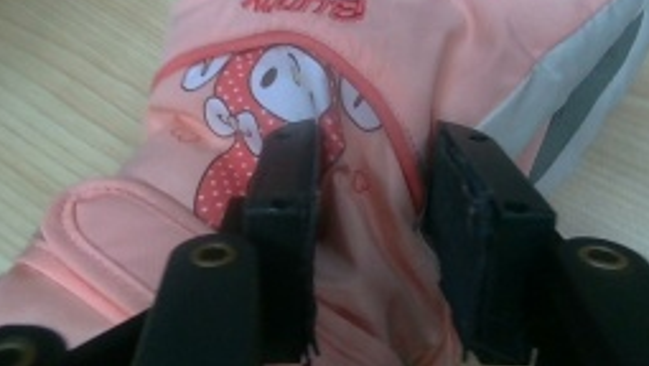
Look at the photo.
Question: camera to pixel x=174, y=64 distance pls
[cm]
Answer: About 12.5cm.

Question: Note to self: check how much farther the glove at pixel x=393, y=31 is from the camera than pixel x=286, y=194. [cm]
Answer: The gap is 2.6cm.

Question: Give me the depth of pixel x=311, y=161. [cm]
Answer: I'd estimate 8.6cm.

